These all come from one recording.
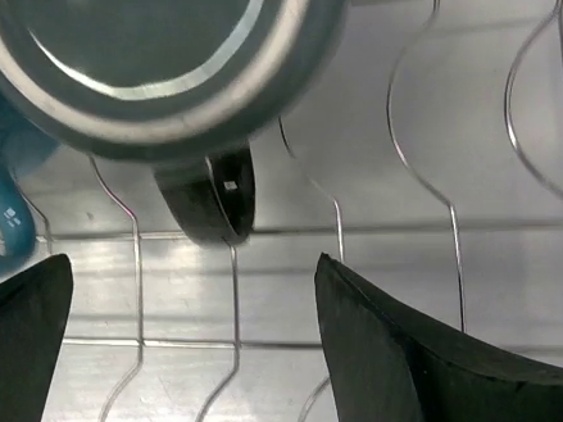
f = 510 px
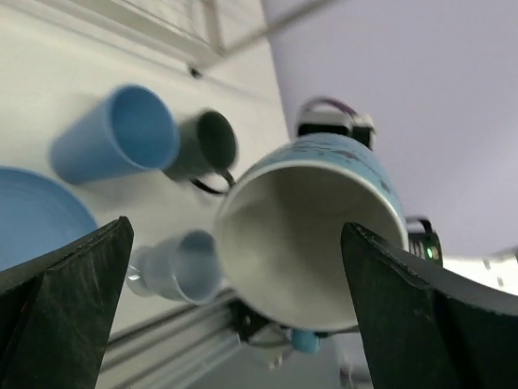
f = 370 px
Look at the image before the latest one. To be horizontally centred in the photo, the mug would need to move right.
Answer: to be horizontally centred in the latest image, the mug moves right.
